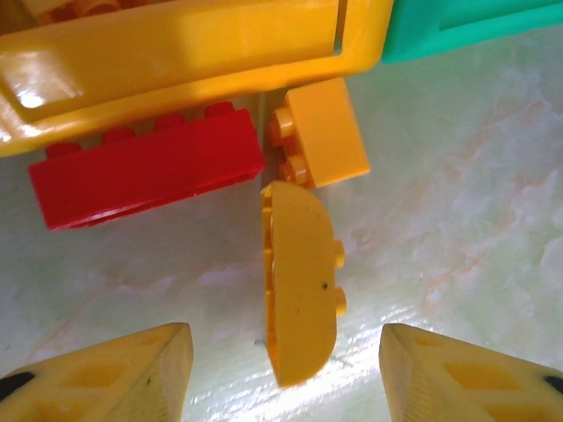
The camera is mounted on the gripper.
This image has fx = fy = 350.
fingertip-to-red brick at [145, 171] displacement: Left 0.041 m / up 0.034 m / forward 0.023 m.
the rounded yellow-orange brick at [299, 291] left-right offset from the fingertips: Right 0.004 m.
fingertip plane to the rounded yellow-orange brick at [299, 291]: 0.012 m.
